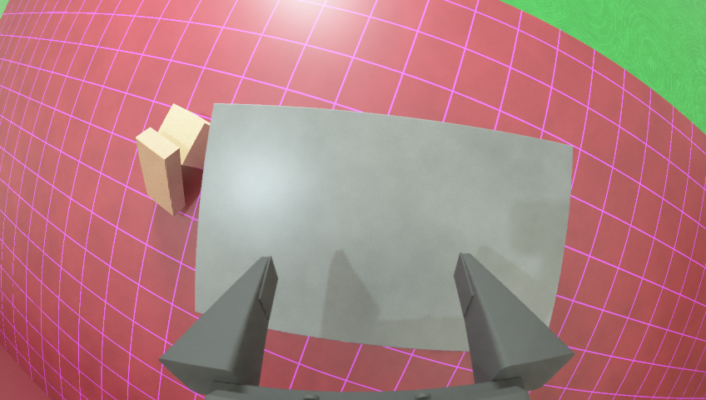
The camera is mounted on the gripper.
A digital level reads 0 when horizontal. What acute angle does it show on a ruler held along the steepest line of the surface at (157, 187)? Roughly 45 degrees.
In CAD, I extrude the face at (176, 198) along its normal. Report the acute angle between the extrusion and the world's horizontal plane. Roughly 0 degrees.
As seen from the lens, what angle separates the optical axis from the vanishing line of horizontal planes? Roughly 87 degrees.
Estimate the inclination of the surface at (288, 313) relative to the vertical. Roughly 90 degrees.
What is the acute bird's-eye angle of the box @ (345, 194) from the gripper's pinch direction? Roughly 8 degrees.
